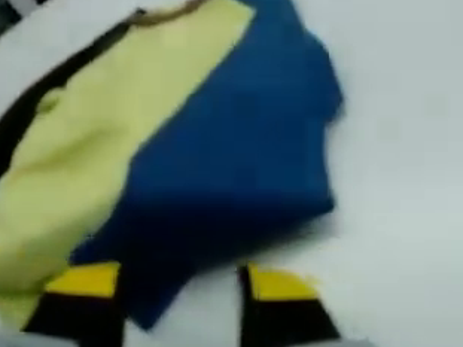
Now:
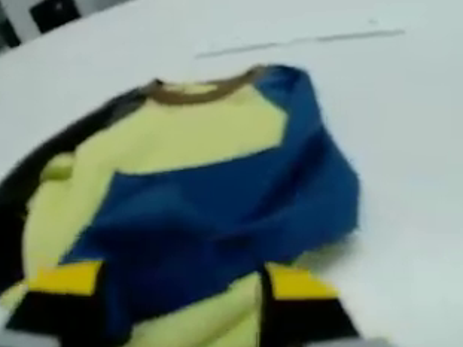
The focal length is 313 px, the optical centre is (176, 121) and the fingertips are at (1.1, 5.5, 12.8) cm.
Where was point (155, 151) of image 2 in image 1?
[134, 70]
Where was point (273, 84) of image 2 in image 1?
out of view
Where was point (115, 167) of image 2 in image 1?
[97, 90]
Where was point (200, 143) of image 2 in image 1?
[174, 50]
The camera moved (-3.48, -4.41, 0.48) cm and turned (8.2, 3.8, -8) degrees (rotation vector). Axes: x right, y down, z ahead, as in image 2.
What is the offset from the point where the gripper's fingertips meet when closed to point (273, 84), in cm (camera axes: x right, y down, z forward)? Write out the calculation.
In image 1: out of view, so can't triangulate
Depth by eye: about 30.1 cm
Right of the camera: about 9.6 cm
Down from the camera: about -3.7 cm
Offset = (right, down, depth) - fingertips = (9.6, -3.7, 30.1) - (1.1, 5.5, 12.8) = (8.5, -9.2, 17.3) cm
Between the fingers? no
